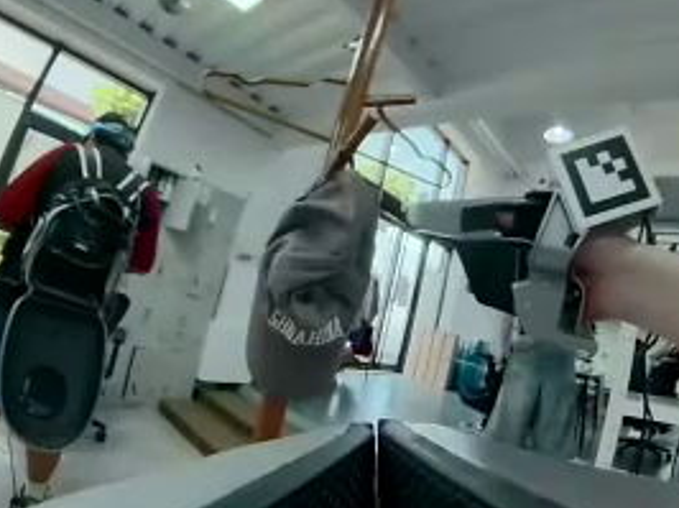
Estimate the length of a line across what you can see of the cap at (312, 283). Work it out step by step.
Actual size ≈ 29.9 cm
Opposite edges: (293, 398), (332, 174)
Size in the image = √((332 - 293)² + (398 - 174)²) = 227 px
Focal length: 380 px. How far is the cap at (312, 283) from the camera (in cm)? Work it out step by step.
Depth = focal length × actual size / size in the image = 380 × 29.9 / 227 = 50.1 cm
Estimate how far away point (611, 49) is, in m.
2.06
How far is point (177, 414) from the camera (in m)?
2.56
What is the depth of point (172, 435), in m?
2.37
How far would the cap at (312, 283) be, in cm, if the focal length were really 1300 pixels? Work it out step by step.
Depth = focal length × actual size / size in the image = 1300 × 29.9 / 227 = 171.2 cm
